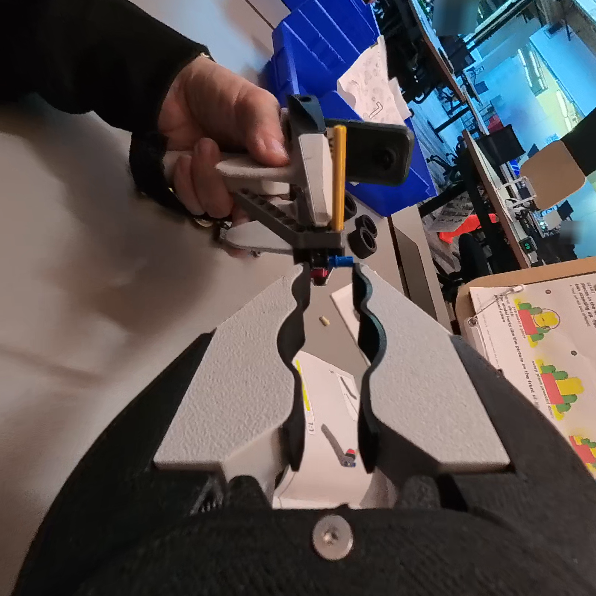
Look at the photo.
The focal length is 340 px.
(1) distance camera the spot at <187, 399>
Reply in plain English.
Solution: The spot at <187, 399> sits 0.078 metres from the camera.
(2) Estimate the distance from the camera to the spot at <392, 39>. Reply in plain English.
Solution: The camera is separated from the spot at <392, 39> by 3.200 metres.
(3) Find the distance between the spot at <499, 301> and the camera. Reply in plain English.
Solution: The distance from the camera to the spot at <499, 301> is 0.440 metres.
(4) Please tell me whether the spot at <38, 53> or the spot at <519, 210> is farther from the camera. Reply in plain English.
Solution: Comparing how far the spot at <38, 53> and the spot at <519, 210> are from the camera, the farther is the spot at <519, 210>.
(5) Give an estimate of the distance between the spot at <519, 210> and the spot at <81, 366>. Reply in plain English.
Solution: Measured point to point, the spot at <519, 210> and the spot at <81, 366> are 2.322 metres apart.
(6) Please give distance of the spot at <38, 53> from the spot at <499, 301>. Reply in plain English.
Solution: As the crow flies, the spot at <38, 53> to the spot at <499, 301> is 0.499 metres.
